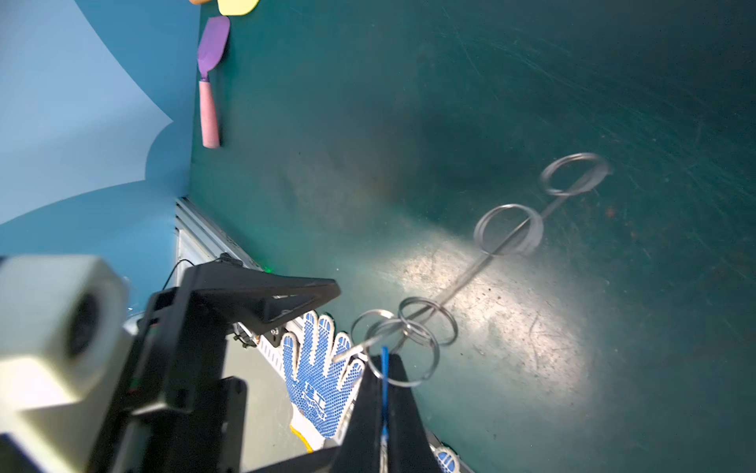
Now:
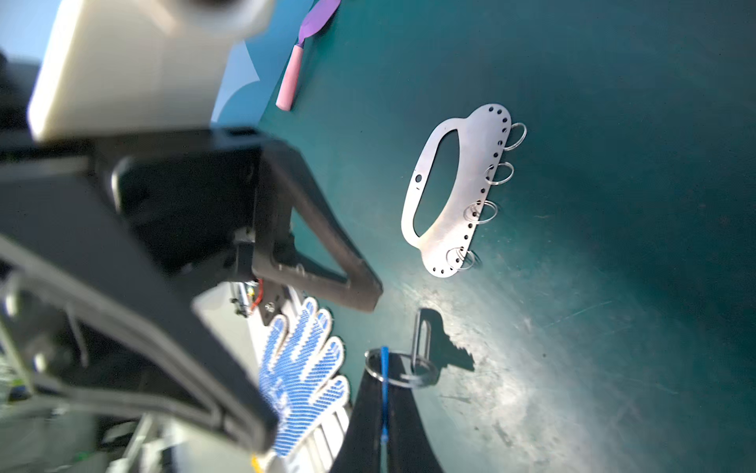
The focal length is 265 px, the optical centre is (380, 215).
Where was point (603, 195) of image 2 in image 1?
[496, 165]
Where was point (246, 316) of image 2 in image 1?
[254, 345]
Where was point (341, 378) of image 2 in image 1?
[357, 361]
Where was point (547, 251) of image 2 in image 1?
[472, 216]
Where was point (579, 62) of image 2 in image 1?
[455, 61]
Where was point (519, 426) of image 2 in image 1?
[486, 341]
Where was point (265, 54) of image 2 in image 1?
[170, 97]
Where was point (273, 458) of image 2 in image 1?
[325, 441]
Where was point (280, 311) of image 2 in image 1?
[285, 330]
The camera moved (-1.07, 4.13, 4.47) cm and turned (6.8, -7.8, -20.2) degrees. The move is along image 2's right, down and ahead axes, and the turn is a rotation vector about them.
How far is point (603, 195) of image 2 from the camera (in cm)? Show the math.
In image 1: (496, 165)
Lens distortion: small
Corrected for the turn = (496, 165) rotated by (-6.8, 7.8, 20.2) degrees = (546, 246)
Disparity in x = 546 - 603 = -57 px
Pixels from centre = 546 - 380 = 166 px
Depth = (focal length · move right - pixels from centre · move ahead) / disparity = (265 · (-1.07) - 166 · 4.47) / (-57) = (-283.55 - 742.02) / (-57) = -1025.57 / (-57) = 18.0 cm
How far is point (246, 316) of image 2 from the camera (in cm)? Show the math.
In image 1: (254, 345)
Lens distortion: small, but non-square pixels can throw off triangulation
Depth ≈ 45.6 cm
